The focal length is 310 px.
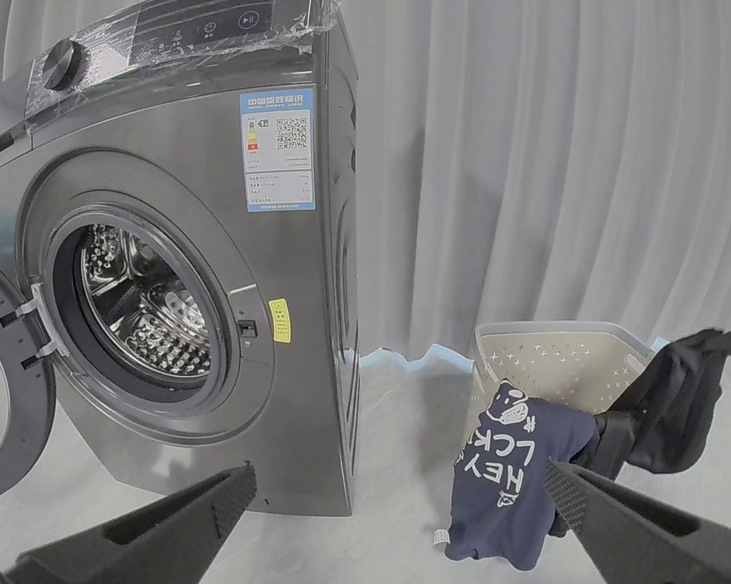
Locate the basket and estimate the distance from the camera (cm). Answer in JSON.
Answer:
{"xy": [562, 350], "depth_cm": 59.1}

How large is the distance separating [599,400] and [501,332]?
0.333 metres

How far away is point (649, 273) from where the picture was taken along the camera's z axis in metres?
0.856

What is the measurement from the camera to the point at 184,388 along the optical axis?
47.5 cm

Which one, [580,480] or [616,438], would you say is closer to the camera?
[580,480]

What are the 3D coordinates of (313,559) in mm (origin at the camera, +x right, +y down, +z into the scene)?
(-110, 504, 462)

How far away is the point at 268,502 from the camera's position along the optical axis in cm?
51.9

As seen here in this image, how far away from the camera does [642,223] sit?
2.595 ft

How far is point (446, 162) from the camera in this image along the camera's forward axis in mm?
799

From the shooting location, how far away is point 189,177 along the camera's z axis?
0.279m

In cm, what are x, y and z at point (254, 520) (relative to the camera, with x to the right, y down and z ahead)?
(-24.4, 47.3, 53.5)

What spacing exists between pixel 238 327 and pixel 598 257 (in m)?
1.036

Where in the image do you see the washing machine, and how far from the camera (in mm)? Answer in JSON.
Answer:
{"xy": [300, 335], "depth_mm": 348}

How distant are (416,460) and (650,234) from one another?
1.045 m

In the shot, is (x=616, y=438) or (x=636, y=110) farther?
(x=636, y=110)

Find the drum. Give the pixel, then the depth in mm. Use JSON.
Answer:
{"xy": [139, 309], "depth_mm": 658}

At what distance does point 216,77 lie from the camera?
0.781 feet

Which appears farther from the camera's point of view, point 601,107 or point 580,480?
point 601,107

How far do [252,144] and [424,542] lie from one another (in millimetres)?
697

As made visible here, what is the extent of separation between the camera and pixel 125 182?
291mm
